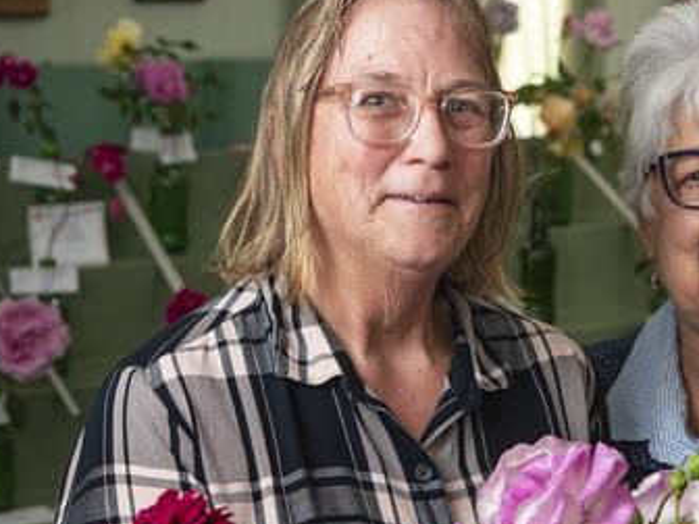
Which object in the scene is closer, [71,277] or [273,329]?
[273,329]

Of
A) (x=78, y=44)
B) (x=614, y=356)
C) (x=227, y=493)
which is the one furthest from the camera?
(x=78, y=44)

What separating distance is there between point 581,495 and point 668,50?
0.95m

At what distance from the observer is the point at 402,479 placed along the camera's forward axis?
1.45 m

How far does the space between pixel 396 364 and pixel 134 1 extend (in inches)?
251

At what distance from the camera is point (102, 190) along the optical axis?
370 centimetres

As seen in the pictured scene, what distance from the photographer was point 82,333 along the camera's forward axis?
358cm

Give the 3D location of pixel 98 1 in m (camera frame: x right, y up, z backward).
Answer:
(-1.02, 1.06, -7.68)

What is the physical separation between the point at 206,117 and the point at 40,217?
669 mm

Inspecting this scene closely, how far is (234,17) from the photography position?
808 centimetres

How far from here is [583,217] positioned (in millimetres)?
4249

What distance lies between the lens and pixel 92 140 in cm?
753

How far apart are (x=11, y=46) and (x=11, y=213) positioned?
394 cm

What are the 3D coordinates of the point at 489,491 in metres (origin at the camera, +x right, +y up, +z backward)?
(0.07, -0.11, -0.92)

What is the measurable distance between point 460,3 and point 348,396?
331mm

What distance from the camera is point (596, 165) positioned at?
4303 mm

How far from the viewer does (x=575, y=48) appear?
29.2ft

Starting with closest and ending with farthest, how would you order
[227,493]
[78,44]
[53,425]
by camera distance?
1. [227,493]
2. [53,425]
3. [78,44]

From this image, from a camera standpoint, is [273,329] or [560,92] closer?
[273,329]

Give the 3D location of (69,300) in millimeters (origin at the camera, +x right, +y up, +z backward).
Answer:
(-527, -73, -3527)

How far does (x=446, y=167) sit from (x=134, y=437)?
32 centimetres

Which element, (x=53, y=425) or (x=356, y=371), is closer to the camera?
(x=356, y=371)

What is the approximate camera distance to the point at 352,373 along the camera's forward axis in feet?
4.84
